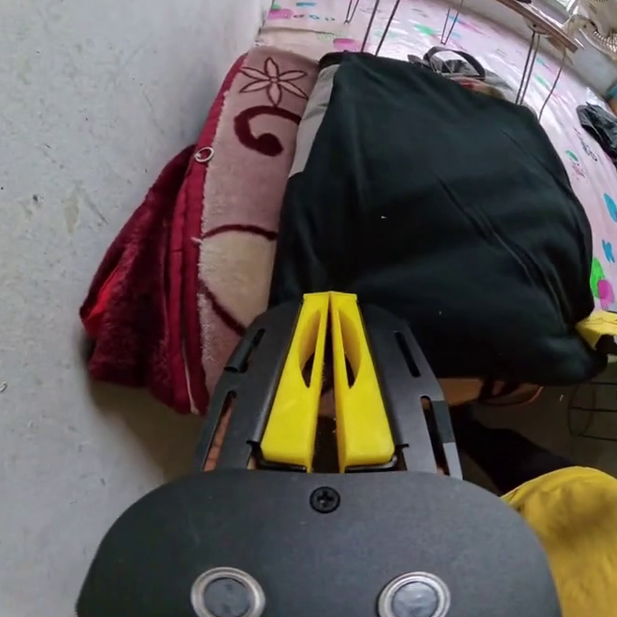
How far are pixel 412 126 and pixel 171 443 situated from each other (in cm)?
44.6

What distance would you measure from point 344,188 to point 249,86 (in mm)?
268

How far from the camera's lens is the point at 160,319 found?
200 mm

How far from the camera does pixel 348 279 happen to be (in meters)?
0.195

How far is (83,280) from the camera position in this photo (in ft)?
0.562

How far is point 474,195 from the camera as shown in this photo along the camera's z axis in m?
0.186

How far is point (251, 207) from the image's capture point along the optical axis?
24.8 cm

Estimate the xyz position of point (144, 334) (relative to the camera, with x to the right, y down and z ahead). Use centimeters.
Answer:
(-13.1, 2.1, 18.6)

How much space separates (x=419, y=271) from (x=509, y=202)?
0.119 m

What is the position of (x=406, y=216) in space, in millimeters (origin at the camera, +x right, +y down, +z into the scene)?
(76, -72, 190)

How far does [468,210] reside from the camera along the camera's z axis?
0.185 m

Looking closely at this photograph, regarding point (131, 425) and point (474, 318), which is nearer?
point (474, 318)

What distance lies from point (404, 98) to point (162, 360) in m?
0.349

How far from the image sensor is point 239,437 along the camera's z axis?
6.6cm

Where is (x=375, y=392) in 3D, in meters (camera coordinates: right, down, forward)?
(0.020, 0.026, 0.077)

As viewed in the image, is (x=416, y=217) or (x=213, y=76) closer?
(x=416, y=217)

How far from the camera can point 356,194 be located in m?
0.193

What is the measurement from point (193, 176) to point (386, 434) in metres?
0.294

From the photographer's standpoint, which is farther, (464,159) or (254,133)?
(254,133)

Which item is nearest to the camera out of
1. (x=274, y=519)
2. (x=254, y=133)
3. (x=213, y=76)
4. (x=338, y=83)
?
(x=274, y=519)

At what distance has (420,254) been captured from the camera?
188mm

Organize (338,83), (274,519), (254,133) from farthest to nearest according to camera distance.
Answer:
(254,133)
(338,83)
(274,519)

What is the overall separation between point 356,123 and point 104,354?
0.289 m
